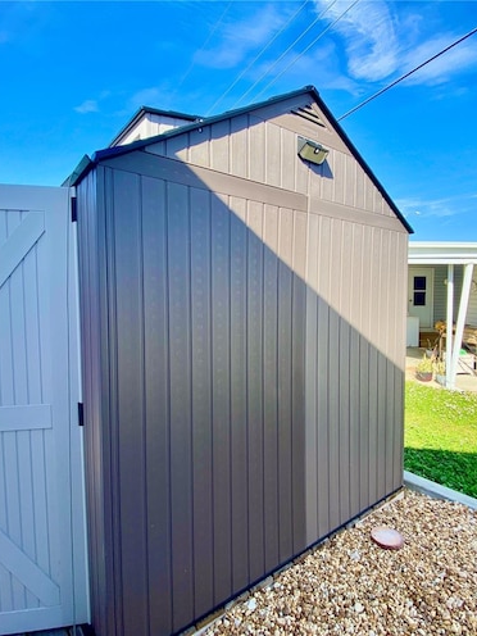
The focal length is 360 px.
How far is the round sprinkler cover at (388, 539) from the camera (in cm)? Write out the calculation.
Opposite edges: (370, 533), (403, 542)
True size ≈ 25.3 cm
Apparent size = √((403 − 370)² + (542 − 533)²) = 34 px
Distance from the camera = focal length × true size ÷ apparent size = 360 × 25.3 ÷ 34 = 267.9 cm
